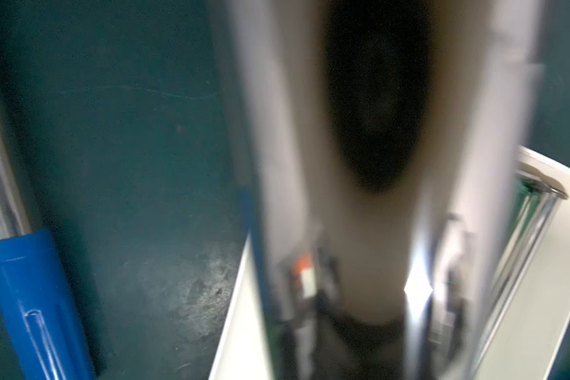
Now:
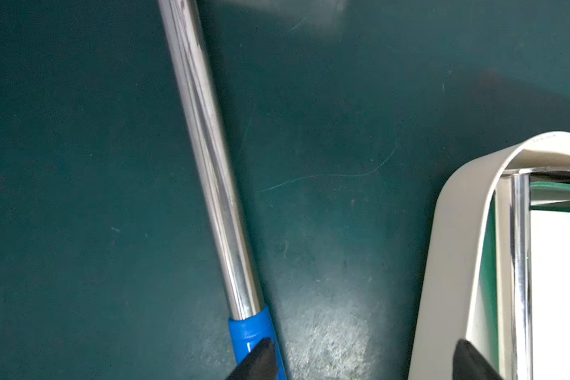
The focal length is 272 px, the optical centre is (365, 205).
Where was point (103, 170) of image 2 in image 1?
out of view
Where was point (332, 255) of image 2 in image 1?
[150, 185]
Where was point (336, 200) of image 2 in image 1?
[157, 121]
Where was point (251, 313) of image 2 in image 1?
[15, 234]
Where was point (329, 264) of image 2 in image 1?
[146, 195]
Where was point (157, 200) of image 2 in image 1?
out of view
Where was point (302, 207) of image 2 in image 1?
[109, 123]
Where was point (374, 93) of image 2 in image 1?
out of view
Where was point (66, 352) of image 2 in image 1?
out of view
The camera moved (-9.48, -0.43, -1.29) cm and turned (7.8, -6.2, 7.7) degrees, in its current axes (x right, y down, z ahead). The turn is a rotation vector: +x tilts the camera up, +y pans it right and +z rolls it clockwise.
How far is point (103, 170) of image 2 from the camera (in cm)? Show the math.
Same point in image 1: out of view, so can't triangulate
Depth ≈ 17.3 cm
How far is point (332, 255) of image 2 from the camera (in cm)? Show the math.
Same point in image 1: (150, 185)
Lens distortion: small
Without the rotation = (150, 185) rotated by (-7.8, 6.2, -7.7) degrees = (195, 247)
Parallax in x = 195 − 332 = -137 px
Pixels from centre = 195 − 365 = -170 px
Depth = (focal length × move right − pixels from centre × move ahead) / parallax = (272 × (-9.48) − (-170) × (-1.29)) / (-137) = (-2578.56 − 219.3) / (-137) = -2797.86 / (-137) = 20.4 cm
